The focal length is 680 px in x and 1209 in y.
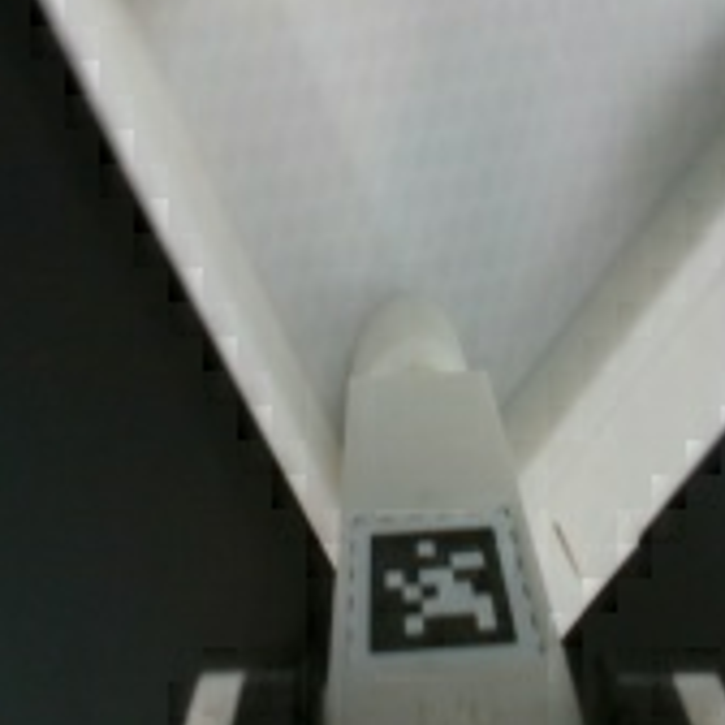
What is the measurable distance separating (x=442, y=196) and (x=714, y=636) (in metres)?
0.12

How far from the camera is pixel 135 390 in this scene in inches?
7.46

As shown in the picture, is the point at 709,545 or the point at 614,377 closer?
the point at 614,377

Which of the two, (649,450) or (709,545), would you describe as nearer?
(649,450)

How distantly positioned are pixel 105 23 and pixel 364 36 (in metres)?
0.06

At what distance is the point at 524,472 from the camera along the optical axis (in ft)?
0.55

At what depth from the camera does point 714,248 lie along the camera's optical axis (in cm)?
15.9

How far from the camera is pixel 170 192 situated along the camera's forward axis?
0.15 meters

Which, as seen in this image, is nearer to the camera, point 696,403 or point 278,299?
point 696,403

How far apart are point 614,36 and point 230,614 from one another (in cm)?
14.0

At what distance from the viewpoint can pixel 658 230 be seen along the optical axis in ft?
0.58

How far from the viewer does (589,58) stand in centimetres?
17.6

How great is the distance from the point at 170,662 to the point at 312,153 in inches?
3.68

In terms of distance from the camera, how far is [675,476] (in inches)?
6.58

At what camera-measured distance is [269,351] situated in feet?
0.55

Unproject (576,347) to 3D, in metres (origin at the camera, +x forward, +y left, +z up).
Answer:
(0.178, -0.057, 0.002)

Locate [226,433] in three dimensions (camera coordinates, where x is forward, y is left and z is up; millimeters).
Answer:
(192, 37, -11)

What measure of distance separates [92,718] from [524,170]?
0.15 metres

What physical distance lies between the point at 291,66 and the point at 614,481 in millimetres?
101

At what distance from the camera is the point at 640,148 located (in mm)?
180

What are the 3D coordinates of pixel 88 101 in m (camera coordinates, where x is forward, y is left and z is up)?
(0.177, 0.068, 0.037)
